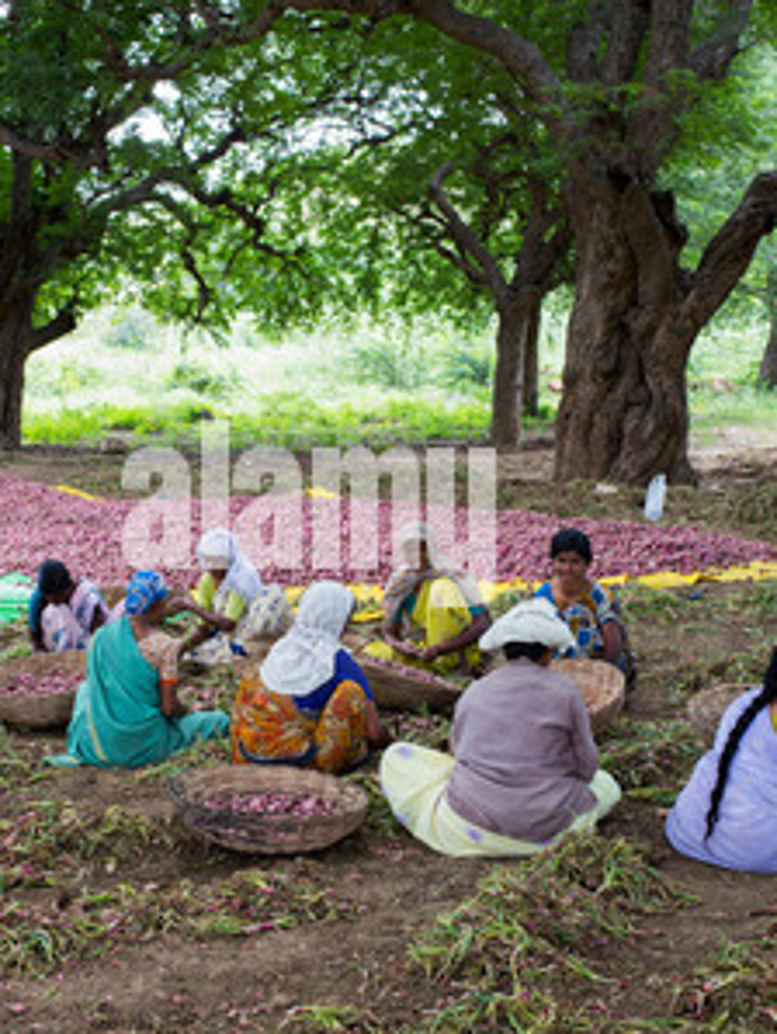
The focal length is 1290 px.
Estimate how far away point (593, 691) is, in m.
5.281
